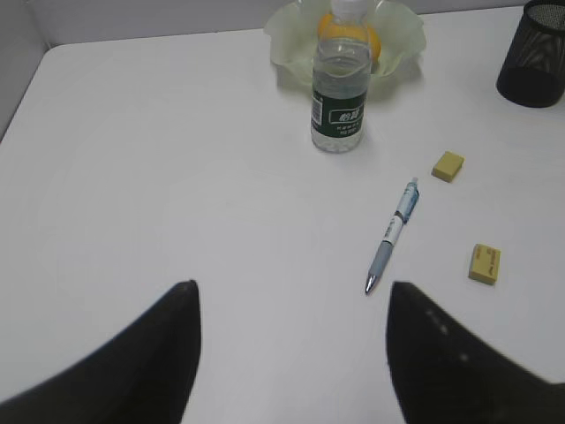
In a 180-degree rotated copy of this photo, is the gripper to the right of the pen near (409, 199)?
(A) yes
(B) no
(A)
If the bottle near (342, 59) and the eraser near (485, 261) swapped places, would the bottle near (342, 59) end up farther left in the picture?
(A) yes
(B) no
(B)
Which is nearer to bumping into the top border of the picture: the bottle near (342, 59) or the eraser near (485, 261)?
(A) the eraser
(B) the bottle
(B)
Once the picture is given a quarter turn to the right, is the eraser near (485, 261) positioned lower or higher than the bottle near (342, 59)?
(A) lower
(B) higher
(A)
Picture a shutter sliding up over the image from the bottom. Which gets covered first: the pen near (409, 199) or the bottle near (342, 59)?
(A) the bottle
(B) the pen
(B)
